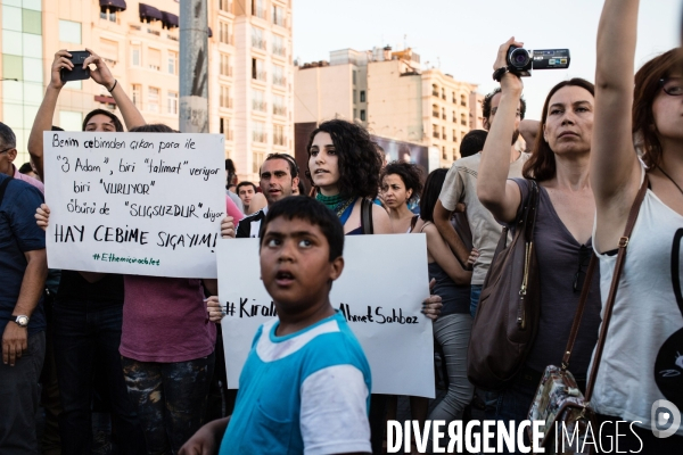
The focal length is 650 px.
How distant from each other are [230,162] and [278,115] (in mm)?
44762

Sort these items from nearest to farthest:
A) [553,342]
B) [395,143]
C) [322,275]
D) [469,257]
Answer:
[322,275] → [553,342] → [469,257] → [395,143]

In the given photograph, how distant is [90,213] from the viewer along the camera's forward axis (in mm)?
3619

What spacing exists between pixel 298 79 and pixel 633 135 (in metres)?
70.8

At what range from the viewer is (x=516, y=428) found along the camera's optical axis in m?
2.48

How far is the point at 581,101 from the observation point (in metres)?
2.58

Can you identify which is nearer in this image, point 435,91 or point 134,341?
point 134,341

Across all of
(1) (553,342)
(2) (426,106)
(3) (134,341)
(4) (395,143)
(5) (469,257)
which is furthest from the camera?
(2) (426,106)

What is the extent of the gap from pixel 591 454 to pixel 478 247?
2402 millimetres

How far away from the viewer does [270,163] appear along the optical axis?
4.20 metres

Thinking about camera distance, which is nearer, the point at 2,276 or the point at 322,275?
the point at 322,275

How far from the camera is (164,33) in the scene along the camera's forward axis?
142 feet

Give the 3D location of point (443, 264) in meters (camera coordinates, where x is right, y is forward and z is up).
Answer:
(0.69, 4.37, -0.25)

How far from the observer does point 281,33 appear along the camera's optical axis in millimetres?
54906

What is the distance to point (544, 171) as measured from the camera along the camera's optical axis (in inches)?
107

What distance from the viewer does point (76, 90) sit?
35812 millimetres

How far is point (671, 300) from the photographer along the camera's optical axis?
5.68ft

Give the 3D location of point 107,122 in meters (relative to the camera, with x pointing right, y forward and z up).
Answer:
(-1.52, 4.21, 0.68)

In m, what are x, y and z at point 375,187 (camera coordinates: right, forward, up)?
(0.18, 3.43, 0.21)

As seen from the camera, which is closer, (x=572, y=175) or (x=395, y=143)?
(x=572, y=175)

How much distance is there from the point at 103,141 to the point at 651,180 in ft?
9.36

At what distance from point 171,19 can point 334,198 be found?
142 ft

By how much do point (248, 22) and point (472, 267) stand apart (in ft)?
165
